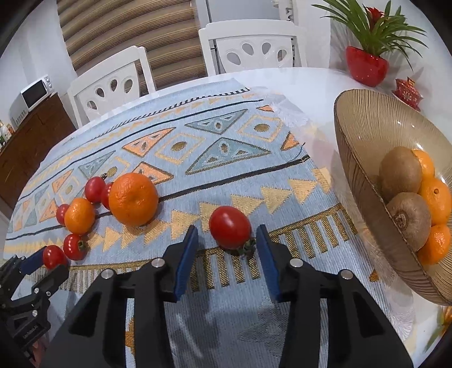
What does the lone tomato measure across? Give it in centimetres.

3.0 cm.

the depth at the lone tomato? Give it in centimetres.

10.7 cm.

